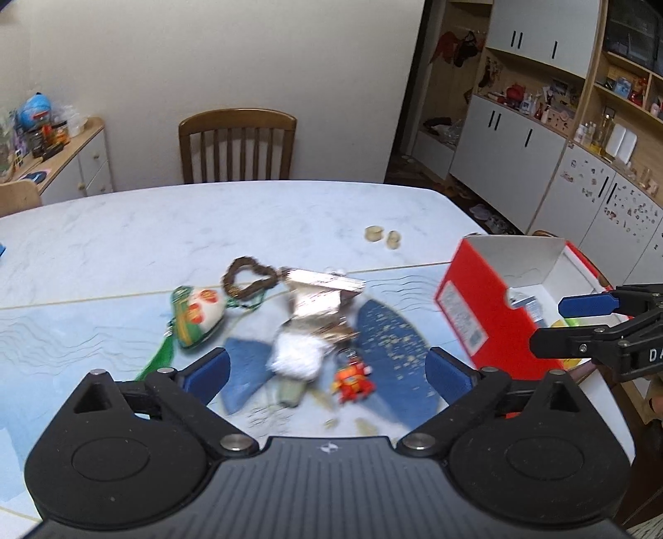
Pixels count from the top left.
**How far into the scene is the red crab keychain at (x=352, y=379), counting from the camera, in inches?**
12in

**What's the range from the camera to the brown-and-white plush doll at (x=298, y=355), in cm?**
29cm

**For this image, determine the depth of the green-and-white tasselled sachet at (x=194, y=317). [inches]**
12in

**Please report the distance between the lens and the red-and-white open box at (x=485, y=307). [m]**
0.33m

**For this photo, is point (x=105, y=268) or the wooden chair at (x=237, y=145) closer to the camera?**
point (x=105, y=268)

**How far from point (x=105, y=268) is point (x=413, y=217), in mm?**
561mm

